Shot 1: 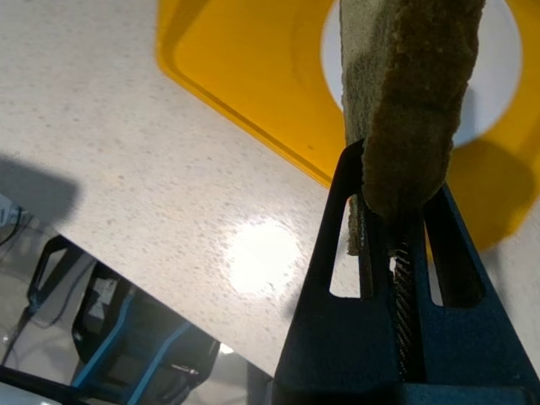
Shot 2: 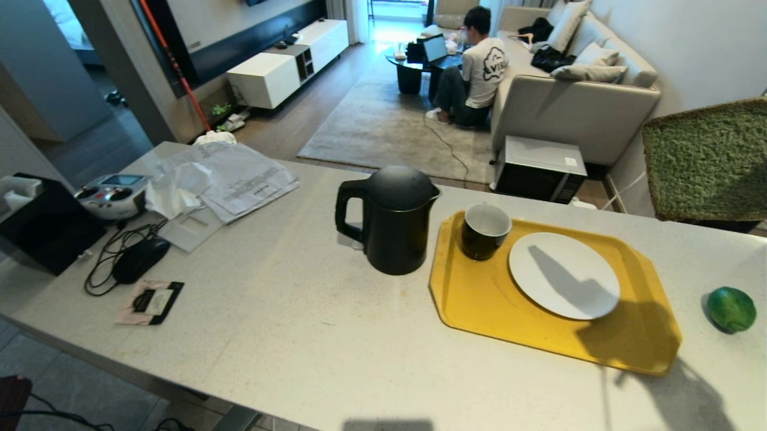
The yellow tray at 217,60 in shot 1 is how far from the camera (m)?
0.510
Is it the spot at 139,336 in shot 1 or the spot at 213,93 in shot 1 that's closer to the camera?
spot at 213,93 in shot 1
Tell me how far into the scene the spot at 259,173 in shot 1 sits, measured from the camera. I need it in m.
0.507
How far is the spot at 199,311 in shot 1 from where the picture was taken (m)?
0.514
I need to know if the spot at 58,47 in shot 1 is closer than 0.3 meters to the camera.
No.
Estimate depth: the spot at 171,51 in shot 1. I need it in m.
0.511
